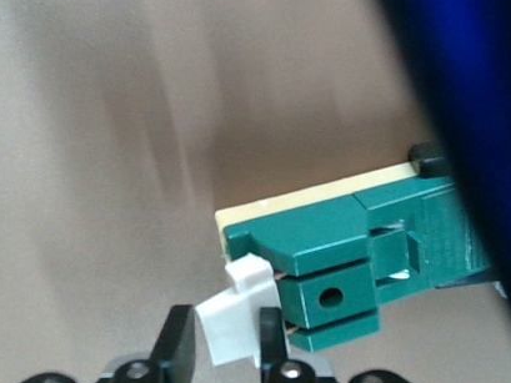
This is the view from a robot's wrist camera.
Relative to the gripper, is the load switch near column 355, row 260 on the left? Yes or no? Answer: No
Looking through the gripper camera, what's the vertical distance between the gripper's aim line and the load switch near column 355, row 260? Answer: 0.027 m up
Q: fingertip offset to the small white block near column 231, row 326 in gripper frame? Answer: 0.002 m to the right, 0.007 m up and 0.006 m back
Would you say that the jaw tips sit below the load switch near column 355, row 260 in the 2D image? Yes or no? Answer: Yes
